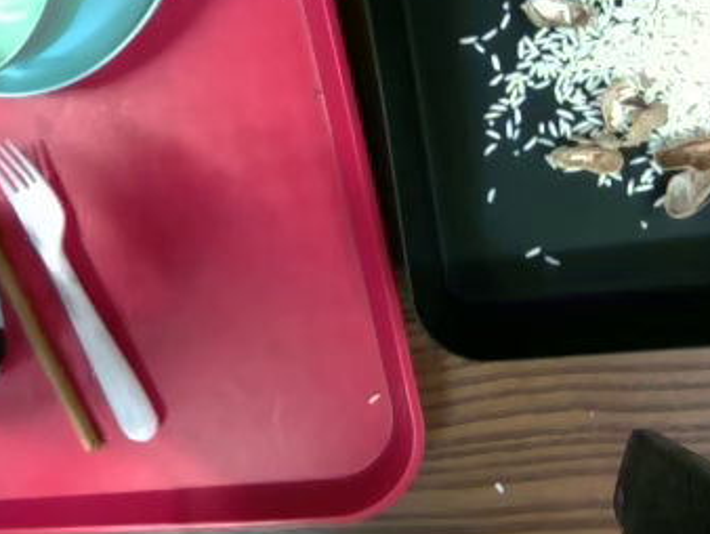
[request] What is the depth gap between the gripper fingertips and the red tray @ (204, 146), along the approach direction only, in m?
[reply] 0.218 meters
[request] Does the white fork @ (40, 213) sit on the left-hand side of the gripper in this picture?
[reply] yes
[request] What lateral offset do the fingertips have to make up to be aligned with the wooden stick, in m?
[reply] left by 0.120 meters
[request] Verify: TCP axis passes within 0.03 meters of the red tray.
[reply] no
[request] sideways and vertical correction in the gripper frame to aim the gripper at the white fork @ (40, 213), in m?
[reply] left by 0.122 meters, down by 0.067 meters
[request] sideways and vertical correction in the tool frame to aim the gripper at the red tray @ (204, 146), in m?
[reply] left by 0.039 meters, down by 0.029 meters
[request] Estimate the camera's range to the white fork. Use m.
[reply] 0.329 meters
